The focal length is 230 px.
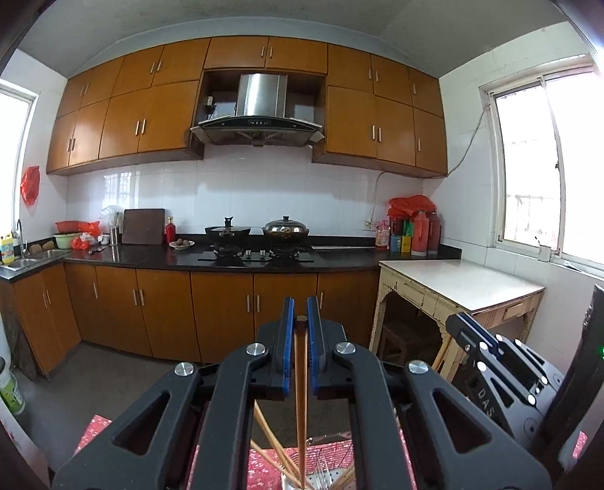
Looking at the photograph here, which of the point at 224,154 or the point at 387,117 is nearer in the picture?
the point at 387,117

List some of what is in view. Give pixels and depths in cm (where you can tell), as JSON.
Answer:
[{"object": "wire utensil basket", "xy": [325, 473]}, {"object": "red floral tablecloth", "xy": [93, 432]}, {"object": "cream side table", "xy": [460, 280], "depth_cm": 95.9}, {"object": "slender brown wooden chopstick", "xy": [300, 395]}, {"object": "orange-brown kitchen cabinets", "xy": [223, 312], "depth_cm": 130.7}]

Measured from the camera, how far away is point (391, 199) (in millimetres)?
1972

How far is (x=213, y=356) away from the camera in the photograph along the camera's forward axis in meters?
1.354

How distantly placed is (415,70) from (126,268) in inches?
107.73

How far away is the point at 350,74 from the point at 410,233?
1.378 metres

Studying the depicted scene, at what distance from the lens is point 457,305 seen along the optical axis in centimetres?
70.4

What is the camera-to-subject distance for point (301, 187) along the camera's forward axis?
1.845 meters

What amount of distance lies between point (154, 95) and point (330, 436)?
1.973m

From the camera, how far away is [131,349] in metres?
1.238

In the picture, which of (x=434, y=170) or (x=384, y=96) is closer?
(x=384, y=96)

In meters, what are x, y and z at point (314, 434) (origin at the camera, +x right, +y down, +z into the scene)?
(0.063, 0.964, 0.893)

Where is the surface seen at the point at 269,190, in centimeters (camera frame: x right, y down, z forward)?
(-25.4, -43.2, 180.2)

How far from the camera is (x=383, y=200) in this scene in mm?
1988

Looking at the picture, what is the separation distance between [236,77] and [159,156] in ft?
2.718

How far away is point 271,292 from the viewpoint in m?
1.337

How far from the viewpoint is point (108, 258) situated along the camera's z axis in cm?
118.0

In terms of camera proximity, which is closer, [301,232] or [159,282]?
[159,282]
